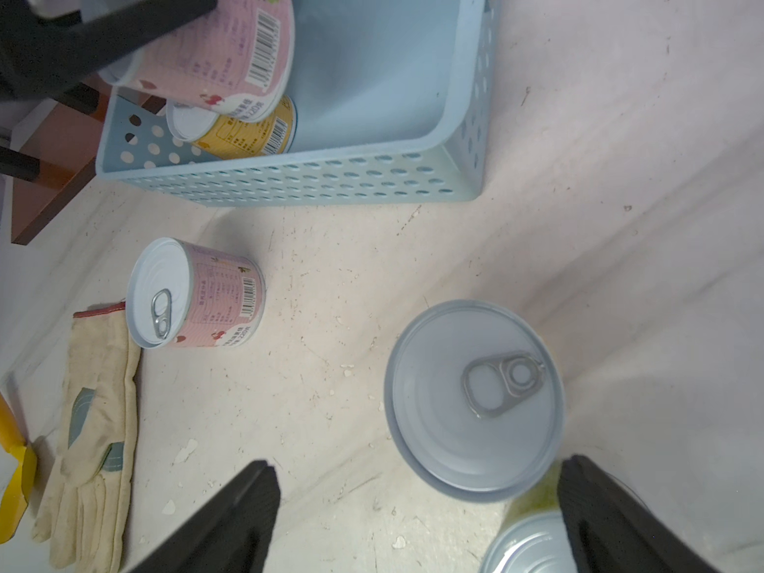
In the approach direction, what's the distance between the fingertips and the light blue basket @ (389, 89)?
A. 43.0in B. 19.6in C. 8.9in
C
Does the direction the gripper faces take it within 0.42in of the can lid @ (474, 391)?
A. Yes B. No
B
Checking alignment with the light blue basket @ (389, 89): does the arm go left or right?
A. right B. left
B
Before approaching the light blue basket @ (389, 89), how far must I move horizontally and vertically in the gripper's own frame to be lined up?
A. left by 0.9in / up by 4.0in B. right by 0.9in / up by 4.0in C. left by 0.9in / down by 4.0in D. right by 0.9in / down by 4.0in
A
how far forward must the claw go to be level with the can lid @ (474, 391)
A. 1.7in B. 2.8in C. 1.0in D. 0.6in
A
